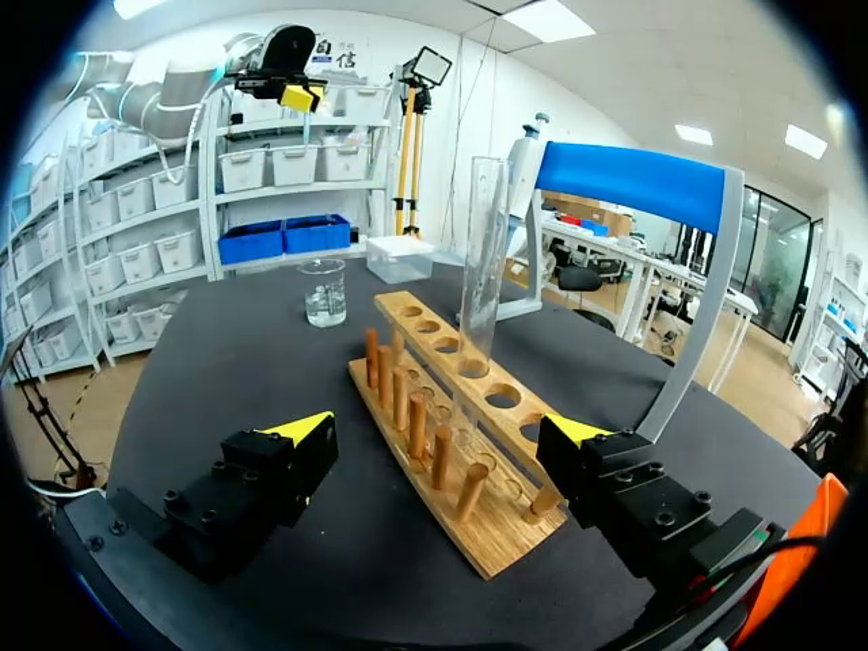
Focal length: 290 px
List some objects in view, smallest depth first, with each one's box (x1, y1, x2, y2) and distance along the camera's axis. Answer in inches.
- wooden test tube rack: [349, 292, 566, 579]; 5.8 in
- glass beaker: [300, 259, 346, 328]; 14.0 in
- clear plastic box: [366, 236, 435, 283]; 20.7 in
- white storage bin: [220, 148, 267, 193]; 46.2 in
- white storage bin: [271, 145, 319, 186]; 50.4 in
- blue plastic bin: [218, 220, 283, 264]; 53.6 in
- black chair: [559, 266, 614, 332]; 56.3 in
- white storage bin: [319, 144, 370, 182]; 57.2 in
- blue plastic bin: [283, 214, 351, 254]; 60.9 in

